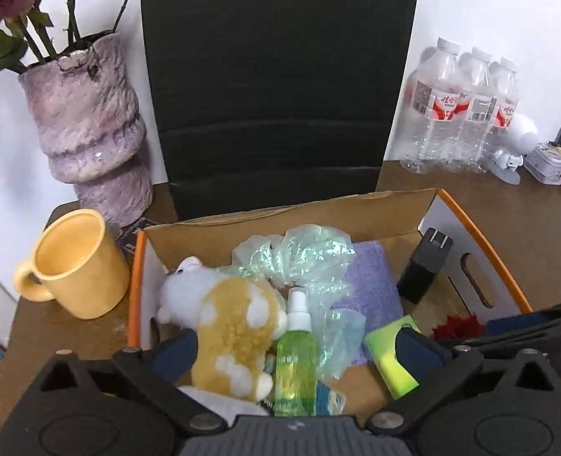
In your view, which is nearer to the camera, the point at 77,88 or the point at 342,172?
the point at 77,88

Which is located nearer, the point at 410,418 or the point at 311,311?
the point at 410,418

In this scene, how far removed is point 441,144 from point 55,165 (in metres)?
0.557

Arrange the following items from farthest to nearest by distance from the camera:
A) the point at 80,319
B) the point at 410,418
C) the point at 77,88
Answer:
the point at 80,319
the point at 77,88
the point at 410,418

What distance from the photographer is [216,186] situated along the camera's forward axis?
35.4cm

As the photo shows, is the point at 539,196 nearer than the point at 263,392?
No

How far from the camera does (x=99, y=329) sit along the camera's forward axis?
27.7cm

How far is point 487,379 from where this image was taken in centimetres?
7.1

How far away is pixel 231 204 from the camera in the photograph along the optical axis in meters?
0.375

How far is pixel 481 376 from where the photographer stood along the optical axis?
72 millimetres

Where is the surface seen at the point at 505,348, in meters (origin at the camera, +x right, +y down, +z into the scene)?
(0.104, 0.054, 0.108)

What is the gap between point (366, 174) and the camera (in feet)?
1.216

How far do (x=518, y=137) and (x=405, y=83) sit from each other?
0.790 ft

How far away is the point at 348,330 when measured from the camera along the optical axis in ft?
0.818

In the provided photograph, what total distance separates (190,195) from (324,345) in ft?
0.748

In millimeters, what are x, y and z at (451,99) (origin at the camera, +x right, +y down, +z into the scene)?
(240, -191, 371)

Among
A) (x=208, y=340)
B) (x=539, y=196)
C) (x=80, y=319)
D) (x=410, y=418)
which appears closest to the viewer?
(x=410, y=418)

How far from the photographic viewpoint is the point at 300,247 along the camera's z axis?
280mm

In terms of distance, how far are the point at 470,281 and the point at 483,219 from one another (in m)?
0.169

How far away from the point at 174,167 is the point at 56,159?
143mm

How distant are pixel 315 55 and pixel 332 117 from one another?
73 mm

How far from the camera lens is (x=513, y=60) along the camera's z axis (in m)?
0.368

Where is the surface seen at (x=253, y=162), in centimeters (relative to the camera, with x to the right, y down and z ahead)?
(-3.0, -7.3, 34.1)
